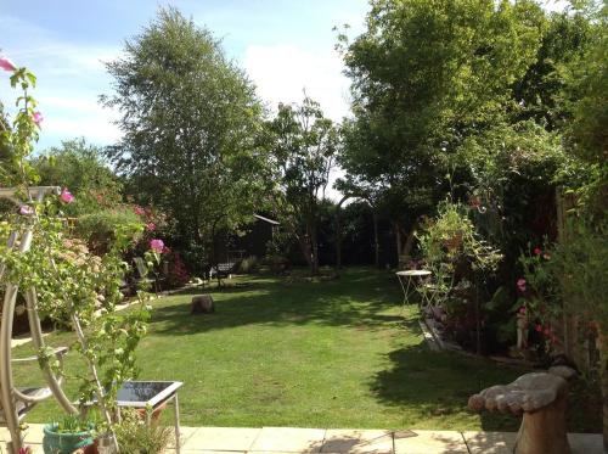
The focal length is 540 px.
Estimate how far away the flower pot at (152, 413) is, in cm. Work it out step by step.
Edges: (135, 409), (166, 404)
Physical size: about 19.7 cm
Size in pixels = sqrt((166 - 135)^2 + (409 - 404)^2) = 31 px
Depth = focal length * physical size / size in pixels = 540 * 19.7 / 31 = 343.2 cm
